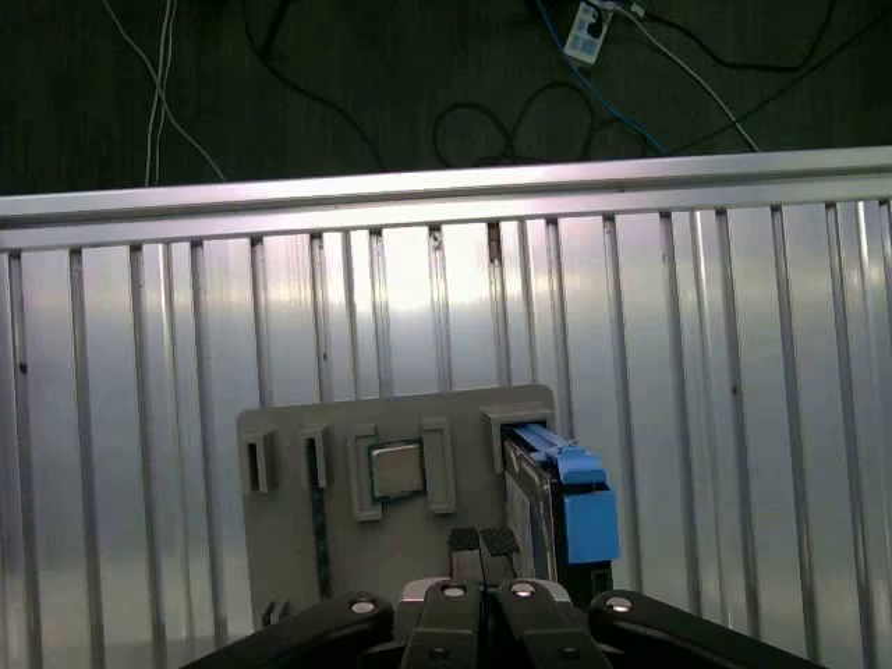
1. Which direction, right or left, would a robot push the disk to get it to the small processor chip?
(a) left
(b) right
a
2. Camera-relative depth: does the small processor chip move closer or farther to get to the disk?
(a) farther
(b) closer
b
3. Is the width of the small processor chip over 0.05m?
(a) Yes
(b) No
b
